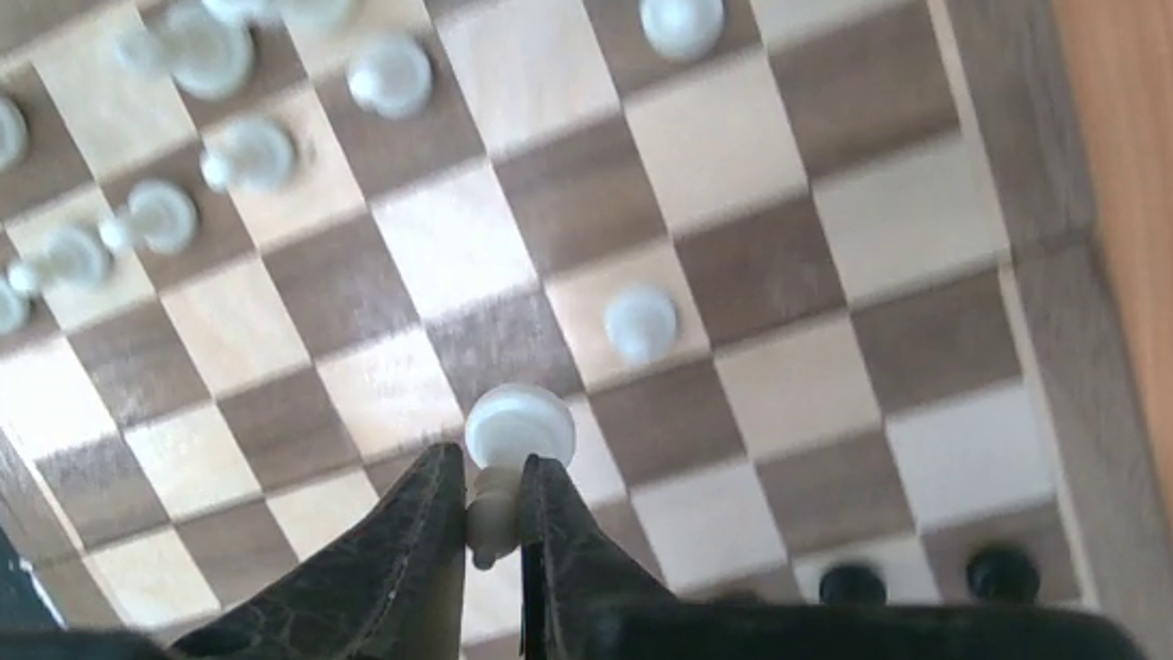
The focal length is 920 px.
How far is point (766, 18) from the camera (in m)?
0.181
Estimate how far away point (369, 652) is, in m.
0.070
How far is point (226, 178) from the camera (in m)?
0.189
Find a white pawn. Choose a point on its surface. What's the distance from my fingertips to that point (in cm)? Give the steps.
Where the fingertips would meet: at (492, 470), depth ~ 14.9 cm
White pawn: at (155, 223), depth ~ 21.1 cm
Forward = object depth - fingertip depth = 21.1 - 14.9 = 6.2 cm
Right of the fingertips ~ -8.0 cm
Down from the fingertips ~ -4.9 cm
Total distance = sqrt(forward**2 + right**2 + down**2) = sqrt(6.2**2 + (-8.0)**2 + (-4.9)**2) = 11.2 cm
